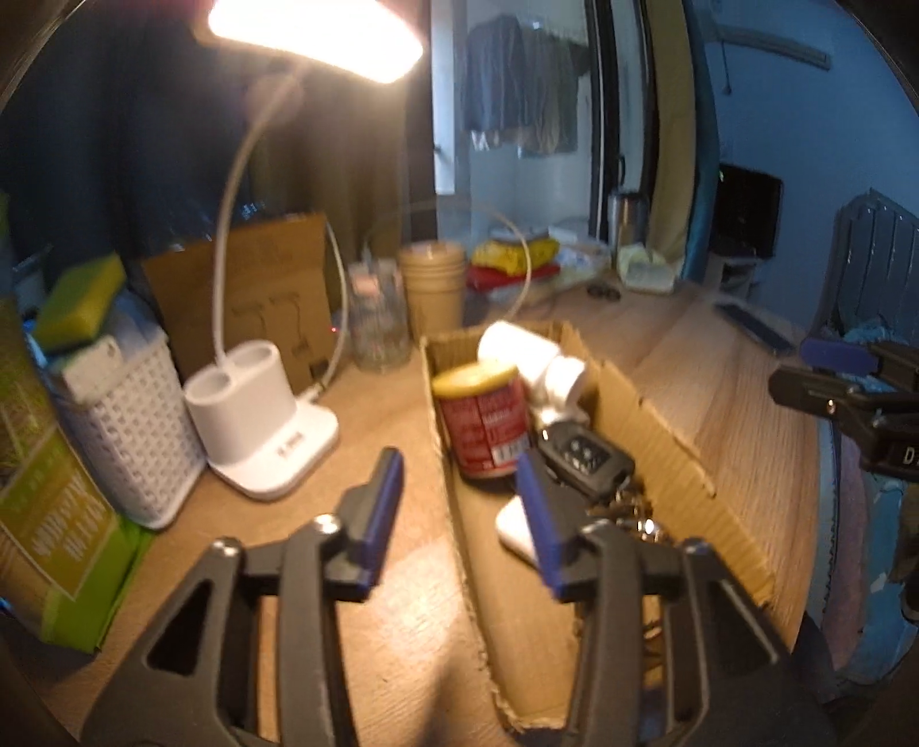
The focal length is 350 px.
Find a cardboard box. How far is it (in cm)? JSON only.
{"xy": [528, 636], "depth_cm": 13.6}
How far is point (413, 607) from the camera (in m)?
0.15
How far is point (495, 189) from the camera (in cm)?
233.3
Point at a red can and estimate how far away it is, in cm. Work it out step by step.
Location: (480, 397)
Opposite edges: (449, 433), (526, 407)
Apparent size = √((526 − 449)² + (433 − 407)²) = 81 px
Physical size ≈ 5.1 cm
Depth = focal length × physical size ÷ apparent size = 350 × 5.1 ÷ 81 = 22.0 cm
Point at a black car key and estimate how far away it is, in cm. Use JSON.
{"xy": [582, 460], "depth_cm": 19.2}
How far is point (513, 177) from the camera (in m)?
2.37
